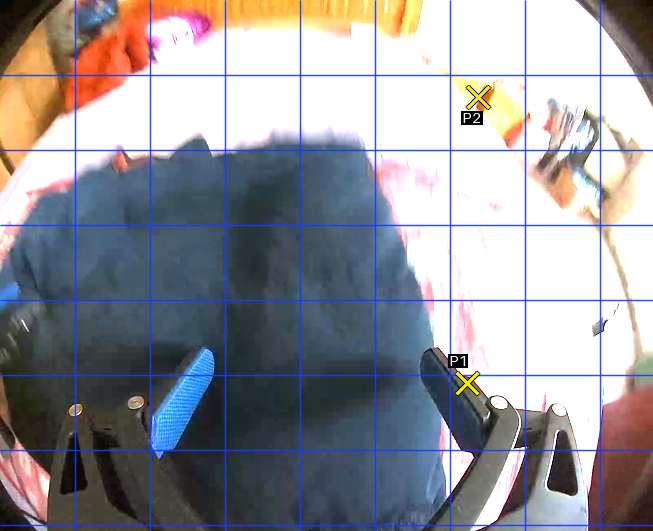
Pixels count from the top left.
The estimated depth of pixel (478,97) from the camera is one hundred four centimetres.
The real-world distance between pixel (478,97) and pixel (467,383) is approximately one hundred seventy-six centimetres.
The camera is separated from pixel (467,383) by eight centimetres.
